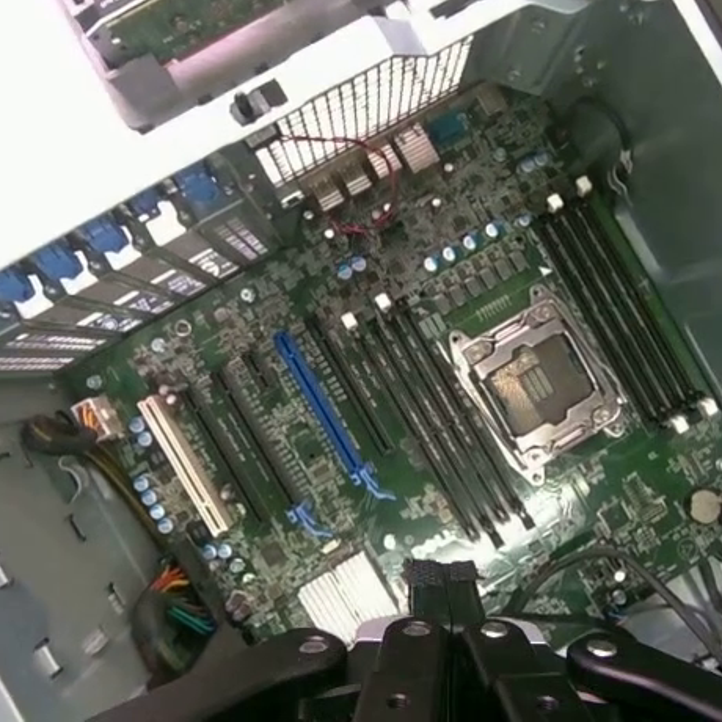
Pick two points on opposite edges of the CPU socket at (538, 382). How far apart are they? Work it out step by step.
Actual size ≈ 8.3 cm
Endpoints: (502, 323), (576, 443)
Apparent size = √((576 − 502)² + (443 − 323)²) = 141 px
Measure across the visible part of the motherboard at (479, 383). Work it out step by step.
Actual size ≈ 30.7 cm
Endpoints: (202, 560), (646, 278)
Apparent size = √((646 − 202)² + (560 − 278)²) = 526 px
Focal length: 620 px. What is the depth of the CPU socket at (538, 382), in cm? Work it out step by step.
Distance from the camera = focal length × actual size / apparent size = 620 × 8.3 / 141 = 36.5 cm
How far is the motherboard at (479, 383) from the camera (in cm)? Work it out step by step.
Distance from the camera = focal length × actual size / apparent size = 620 × 30.7 / 526 = 36.2 cm
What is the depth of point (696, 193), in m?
0.29
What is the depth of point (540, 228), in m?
0.37
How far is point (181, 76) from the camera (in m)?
0.37
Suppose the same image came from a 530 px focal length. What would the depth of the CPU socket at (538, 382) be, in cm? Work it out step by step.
Distance from the camera = focal length × actual size / apparent size = 530 × 8.3 / 141 = 31.2 cm
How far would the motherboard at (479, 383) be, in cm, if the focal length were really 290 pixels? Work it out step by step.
Distance from the camera = focal length × actual size / apparent size = 290 × 30.7 / 526 = 16.9 cm
